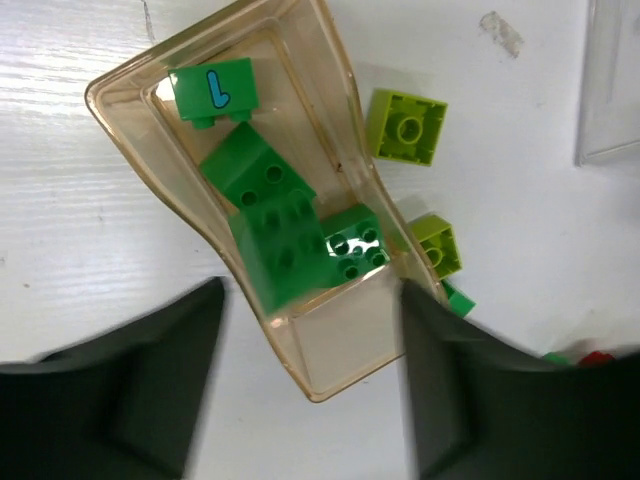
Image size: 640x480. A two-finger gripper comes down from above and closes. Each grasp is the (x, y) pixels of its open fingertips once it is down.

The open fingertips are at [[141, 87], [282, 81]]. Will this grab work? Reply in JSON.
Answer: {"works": true}

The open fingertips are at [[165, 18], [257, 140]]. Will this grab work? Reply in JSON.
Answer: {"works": false, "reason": "blocked"}

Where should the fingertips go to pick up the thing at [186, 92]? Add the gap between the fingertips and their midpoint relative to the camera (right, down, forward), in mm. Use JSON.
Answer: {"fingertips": [[127, 104], [298, 73]], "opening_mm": 76, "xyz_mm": [-47, -69, 174]}

